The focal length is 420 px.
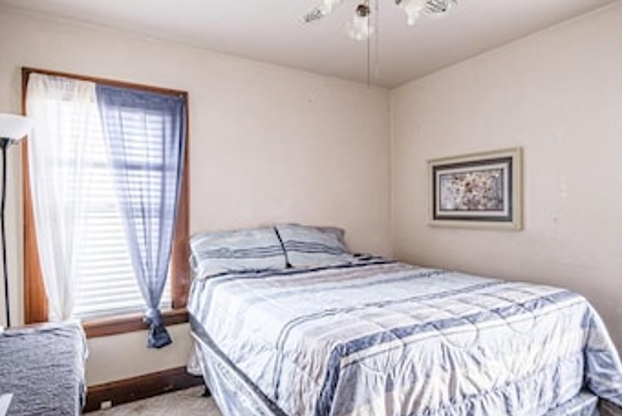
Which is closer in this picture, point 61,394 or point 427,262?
point 61,394

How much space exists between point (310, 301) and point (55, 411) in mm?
1229

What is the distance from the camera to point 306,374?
1607 mm

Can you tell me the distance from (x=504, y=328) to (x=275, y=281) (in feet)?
4.97

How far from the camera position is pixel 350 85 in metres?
4.14

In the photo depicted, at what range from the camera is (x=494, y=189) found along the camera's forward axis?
10.6ft

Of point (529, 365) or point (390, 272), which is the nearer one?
point (529, 365)

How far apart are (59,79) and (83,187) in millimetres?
711

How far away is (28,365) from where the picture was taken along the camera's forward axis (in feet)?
5.43

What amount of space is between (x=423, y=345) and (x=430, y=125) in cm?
269

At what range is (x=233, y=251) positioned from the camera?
10.6ft

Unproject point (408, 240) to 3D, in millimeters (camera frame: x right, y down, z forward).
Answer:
(1012, 335, 4134)

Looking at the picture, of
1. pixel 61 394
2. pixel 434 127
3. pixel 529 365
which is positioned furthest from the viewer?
pixel 434 127

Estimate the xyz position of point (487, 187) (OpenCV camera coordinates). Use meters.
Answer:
(1.45, -0.16, 3.28)

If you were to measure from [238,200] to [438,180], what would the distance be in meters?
1.77

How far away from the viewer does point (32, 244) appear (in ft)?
9.55

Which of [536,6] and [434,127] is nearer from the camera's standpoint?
[536,6]

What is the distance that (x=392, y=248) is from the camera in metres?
4.36

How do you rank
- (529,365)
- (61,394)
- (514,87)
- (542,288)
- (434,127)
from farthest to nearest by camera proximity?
(434,127) > (514,87) > (542,288) > (529,365) > (61,394)

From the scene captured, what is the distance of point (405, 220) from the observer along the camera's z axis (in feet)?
13.7

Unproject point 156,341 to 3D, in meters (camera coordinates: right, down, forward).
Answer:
(-1.06, 0.95, 3.10)

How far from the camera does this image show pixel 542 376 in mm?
1853

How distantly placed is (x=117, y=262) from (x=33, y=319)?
582 millimetres
